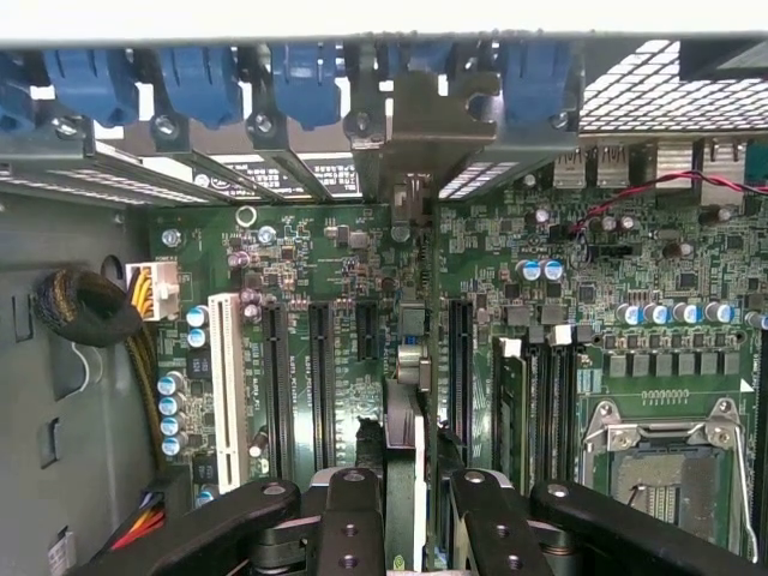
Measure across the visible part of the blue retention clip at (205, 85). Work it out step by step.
Physical size ≈ 1.2 cm
Opposite edges: (167, 93), (236, 79)
Size in pixels = √((236 − 167)² + (93 − 79)²) = 70 px
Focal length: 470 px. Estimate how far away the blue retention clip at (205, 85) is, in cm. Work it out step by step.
Distance from the camera = focal length × physical size / size in pixels = 470 × 1.2 / 70 = 8.1 cm
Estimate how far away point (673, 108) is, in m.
0.139
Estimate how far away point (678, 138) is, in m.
0.172
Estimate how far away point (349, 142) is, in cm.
10.1
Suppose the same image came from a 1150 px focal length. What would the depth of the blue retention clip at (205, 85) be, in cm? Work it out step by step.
Distance from the camera = focal length × physical size / size in pixels = 1150 × 1.2 / 70 = 19.7 cm
